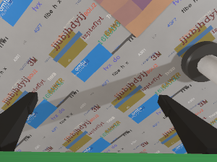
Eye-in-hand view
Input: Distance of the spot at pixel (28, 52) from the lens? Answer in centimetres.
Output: 33.7 centimetres
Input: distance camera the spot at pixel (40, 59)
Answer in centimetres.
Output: 34.9 centimetres
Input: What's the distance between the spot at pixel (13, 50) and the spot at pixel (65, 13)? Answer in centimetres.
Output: 13.4 centimetres
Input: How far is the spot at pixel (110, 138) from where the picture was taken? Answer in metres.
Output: 0.489 metres
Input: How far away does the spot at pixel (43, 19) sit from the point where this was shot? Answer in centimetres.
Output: 30.9 centimetres
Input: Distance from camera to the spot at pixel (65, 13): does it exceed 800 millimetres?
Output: No
